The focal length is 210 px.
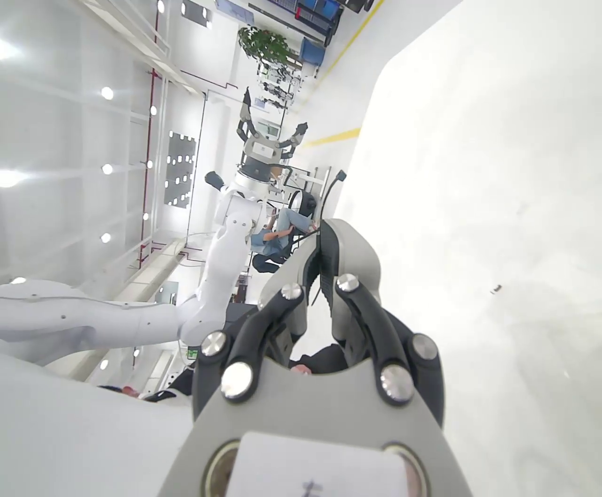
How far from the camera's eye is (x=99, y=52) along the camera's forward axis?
387.5 cm

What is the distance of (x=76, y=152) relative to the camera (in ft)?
12.191

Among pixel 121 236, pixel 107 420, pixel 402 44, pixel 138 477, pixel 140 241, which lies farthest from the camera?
pixel 140 241

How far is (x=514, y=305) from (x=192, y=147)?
7.314 metres

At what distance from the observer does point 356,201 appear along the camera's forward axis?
0.513 m

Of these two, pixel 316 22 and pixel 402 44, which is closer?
pixel 402 44

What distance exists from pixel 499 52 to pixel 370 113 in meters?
0.323

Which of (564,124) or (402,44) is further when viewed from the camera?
(402,44)

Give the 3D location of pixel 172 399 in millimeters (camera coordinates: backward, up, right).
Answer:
(-736, -584, -515)

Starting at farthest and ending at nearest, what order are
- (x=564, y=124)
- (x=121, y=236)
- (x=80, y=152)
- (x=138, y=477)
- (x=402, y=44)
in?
(x=121, y=236)
(x=80, y=152)
(x=402, y=44)
(x=138, y=477)
(x=564, y=124)

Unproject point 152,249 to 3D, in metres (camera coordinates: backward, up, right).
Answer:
(-5.985, -0.475, -4.776)

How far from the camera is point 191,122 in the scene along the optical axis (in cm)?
584.4

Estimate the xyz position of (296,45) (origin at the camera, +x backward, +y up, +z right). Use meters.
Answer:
(-4.654, 4.144, -0.502)

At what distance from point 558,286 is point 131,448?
0.450 meters

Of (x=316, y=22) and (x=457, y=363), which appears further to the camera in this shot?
(x=316, y=22)

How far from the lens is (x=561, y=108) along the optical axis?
188mm

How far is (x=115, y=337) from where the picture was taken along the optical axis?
1.325ft

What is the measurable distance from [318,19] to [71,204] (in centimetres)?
569.5

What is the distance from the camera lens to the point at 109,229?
4625 mm

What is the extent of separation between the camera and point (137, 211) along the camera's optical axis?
547.1 centimetres

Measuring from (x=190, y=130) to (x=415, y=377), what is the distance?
7459 mm

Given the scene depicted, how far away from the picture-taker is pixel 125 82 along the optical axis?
4546 mm

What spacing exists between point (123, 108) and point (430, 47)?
21.663 feet
